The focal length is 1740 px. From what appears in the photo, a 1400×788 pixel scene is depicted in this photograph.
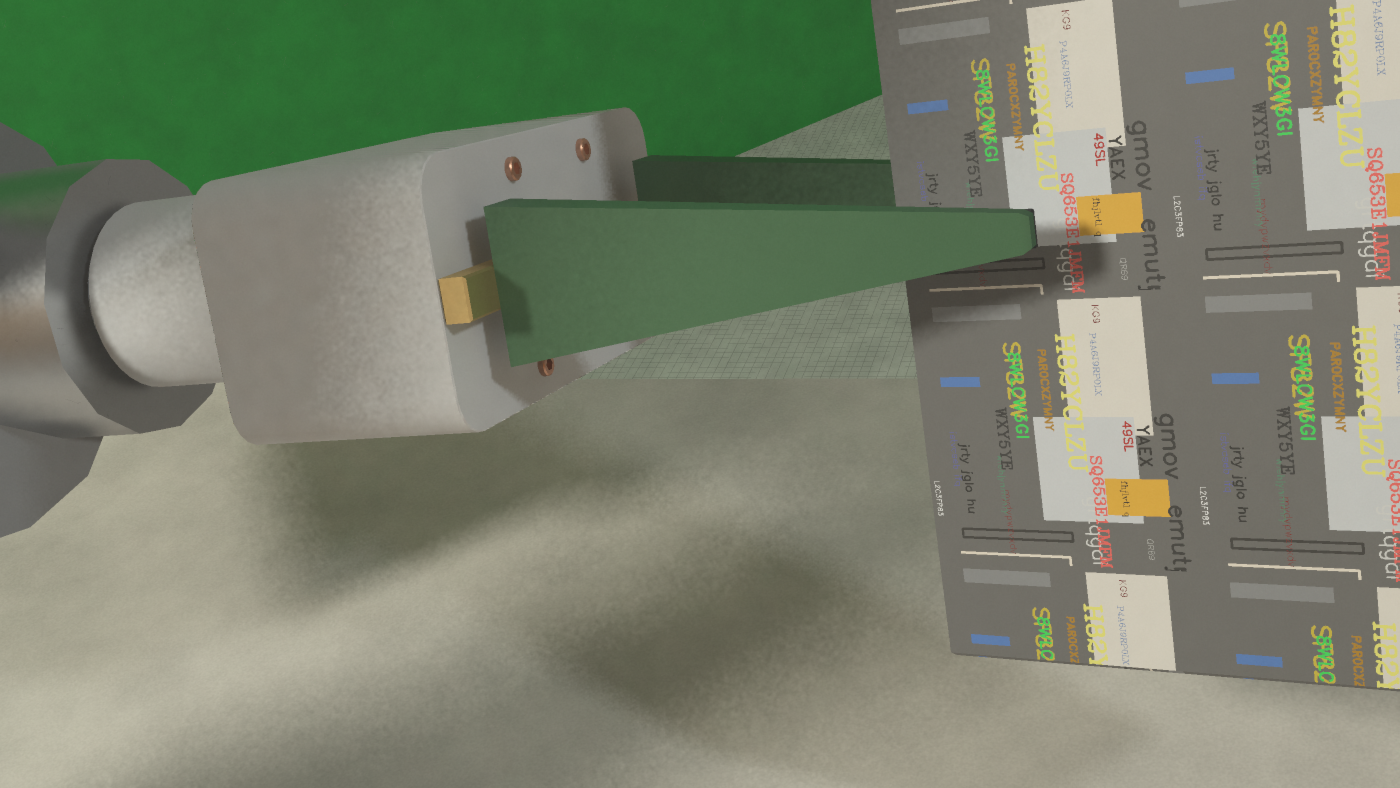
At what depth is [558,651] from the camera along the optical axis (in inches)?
18.25

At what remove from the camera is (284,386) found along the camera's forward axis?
342 millimetres

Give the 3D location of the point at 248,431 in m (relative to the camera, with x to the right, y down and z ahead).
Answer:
(-0.091, 0.008, 0.349)

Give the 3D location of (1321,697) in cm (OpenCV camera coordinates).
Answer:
(14.3, 7.0, 40.0)

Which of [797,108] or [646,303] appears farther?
[797,108]

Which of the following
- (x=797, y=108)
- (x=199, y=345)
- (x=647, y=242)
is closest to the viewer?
(x=647, y=242)

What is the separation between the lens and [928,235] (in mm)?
305

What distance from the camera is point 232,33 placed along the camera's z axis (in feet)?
7.58

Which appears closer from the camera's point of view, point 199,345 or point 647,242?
point 647,242

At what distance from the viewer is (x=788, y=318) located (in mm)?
2318

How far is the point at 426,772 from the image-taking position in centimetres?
43.2

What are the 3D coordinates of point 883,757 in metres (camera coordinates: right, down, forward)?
(0.043, 0.085, 0.408)

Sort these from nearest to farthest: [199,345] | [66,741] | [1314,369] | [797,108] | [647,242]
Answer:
[1314,369], [647,242], [199,345], [66,741], [797,108]

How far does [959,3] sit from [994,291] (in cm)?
5.3

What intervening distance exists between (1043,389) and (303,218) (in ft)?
0.47

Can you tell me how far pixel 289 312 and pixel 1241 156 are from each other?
0.18 m

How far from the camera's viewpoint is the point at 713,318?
1.054 feet

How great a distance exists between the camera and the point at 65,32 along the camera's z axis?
2.20m

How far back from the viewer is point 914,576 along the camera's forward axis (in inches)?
18.27

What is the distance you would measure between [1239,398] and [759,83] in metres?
2.52

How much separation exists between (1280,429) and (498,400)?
0.482 feet

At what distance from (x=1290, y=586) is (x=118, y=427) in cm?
26.2

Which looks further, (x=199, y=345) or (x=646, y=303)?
(x=199, y=345)
